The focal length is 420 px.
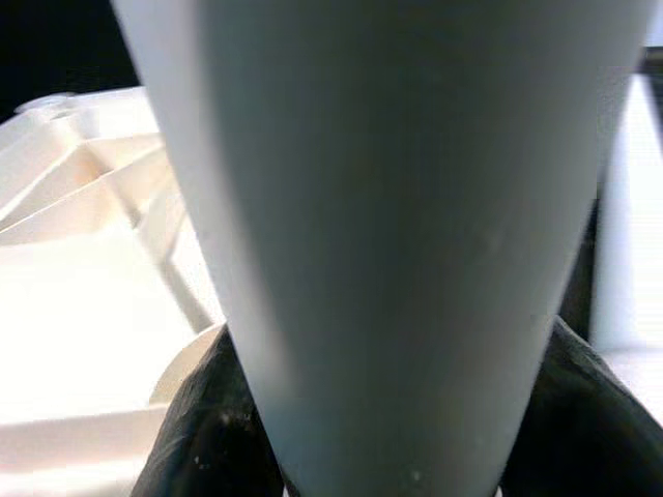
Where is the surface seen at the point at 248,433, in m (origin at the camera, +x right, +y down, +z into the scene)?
(-0.012, 0.027, 0.060)

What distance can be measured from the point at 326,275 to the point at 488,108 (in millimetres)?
27

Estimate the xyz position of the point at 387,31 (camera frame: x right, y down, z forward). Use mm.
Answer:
(6, -21, 41)

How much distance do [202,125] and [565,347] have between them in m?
0.061

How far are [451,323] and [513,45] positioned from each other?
3.3cm

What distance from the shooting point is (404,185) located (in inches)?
1.87

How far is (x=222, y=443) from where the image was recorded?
0.057m

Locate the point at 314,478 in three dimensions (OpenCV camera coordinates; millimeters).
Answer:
(-3, 35, 62)

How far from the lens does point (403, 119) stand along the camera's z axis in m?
0.045

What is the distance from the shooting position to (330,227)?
0.050 m

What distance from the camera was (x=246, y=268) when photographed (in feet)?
0.191

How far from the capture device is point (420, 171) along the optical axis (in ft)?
0.153

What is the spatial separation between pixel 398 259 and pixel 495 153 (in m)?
0.016

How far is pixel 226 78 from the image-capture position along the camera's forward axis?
47 millimetres

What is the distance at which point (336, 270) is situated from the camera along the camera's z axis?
5.2cm

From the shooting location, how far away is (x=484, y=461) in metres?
0.060
